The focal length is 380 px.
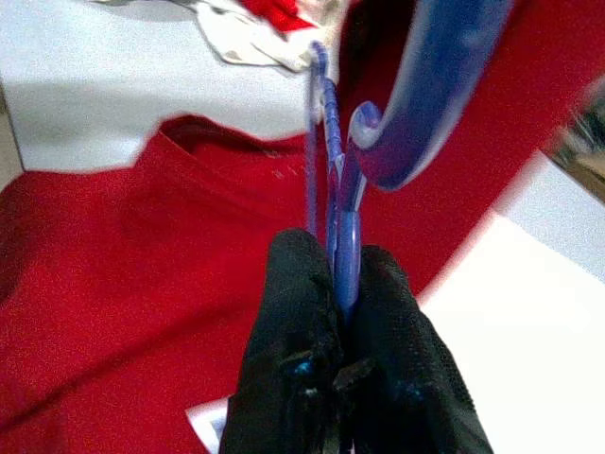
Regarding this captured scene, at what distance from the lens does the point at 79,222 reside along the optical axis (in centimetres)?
24.3

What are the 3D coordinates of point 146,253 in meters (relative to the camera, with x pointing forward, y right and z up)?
(0.235, -0.096, -0.020)

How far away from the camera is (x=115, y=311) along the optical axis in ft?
0.691

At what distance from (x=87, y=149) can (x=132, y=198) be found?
0.368 ft

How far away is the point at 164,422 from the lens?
19.2 centimetres

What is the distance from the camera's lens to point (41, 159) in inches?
11.78

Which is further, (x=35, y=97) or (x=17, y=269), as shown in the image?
(x=35, y=97)

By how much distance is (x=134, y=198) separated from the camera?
0.248m

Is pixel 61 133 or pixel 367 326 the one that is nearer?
pixel 367 326

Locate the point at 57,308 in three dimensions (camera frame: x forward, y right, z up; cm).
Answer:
(20.5, -13.3, -4.8)

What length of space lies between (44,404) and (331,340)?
191 millimetres

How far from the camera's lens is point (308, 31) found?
561 mm

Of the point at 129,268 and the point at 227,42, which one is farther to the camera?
the point at 227,42

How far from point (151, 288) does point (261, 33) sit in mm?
456

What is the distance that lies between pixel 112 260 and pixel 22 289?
4.7cm

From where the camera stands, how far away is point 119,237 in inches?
9.42

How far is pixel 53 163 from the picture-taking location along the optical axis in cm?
30.0
